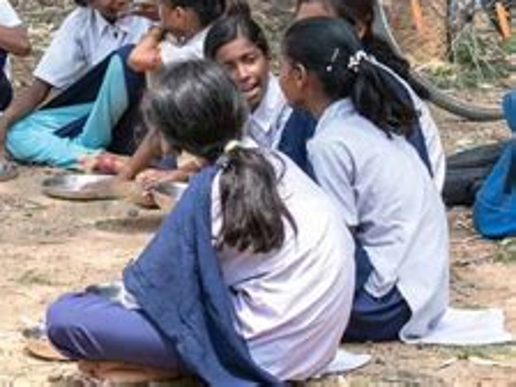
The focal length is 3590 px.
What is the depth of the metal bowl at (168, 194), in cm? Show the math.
Opposite edges: (154, 189), (185, 189)
Actual size ≈ 9.1 cm
Size in the image = 185 − 154 = 31 px
Distance from the camera = focal length × actual size / size in the image = 3590 × 9.1 / 31 = 1053.8 cm
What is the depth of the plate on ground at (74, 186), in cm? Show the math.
Opposite edges: (40, 185), (118, 189)
Actual size ≈ 24.2 cm
Size in the image = √((118 − 40)² + (189 − 185)²) = 78 px
Distance from the camera = focal length × actual size / size in the image = 3590 × 24.2 / 78 = 1113.8 cm
